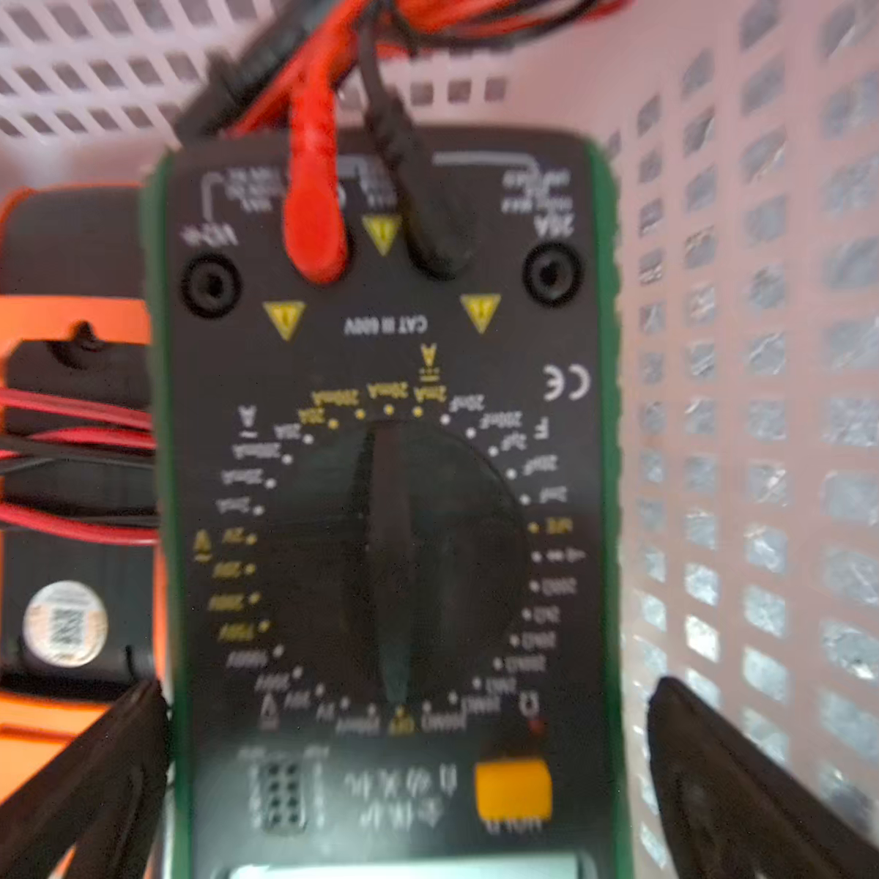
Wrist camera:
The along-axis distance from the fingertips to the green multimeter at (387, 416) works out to 1 cm.
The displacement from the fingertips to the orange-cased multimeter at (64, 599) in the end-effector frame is 8 cm left, 0 cm up and 3 cm forward.
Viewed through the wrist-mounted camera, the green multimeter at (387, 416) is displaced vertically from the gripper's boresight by 5 cm up.
